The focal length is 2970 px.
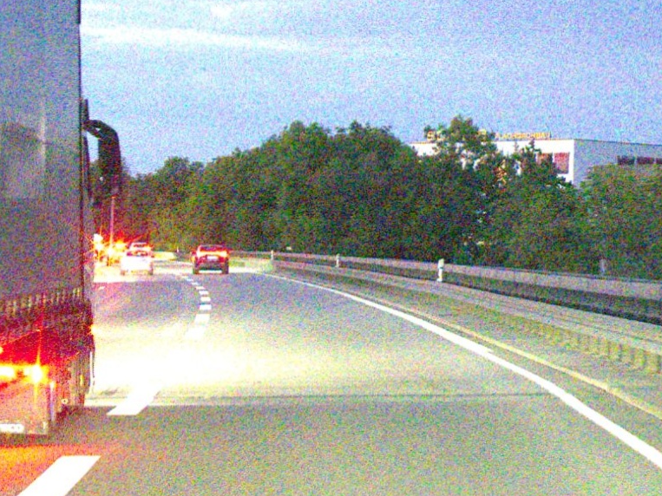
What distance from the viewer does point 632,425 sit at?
1036 inches

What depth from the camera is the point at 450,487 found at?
19.6 m

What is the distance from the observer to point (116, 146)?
2801 centimetres

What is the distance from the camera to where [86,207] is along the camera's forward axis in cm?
2506

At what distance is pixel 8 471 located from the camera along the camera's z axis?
69.5ft

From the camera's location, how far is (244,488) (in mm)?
19455

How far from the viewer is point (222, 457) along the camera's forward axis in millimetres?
22174

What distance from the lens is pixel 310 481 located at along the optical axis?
2014 centimetres
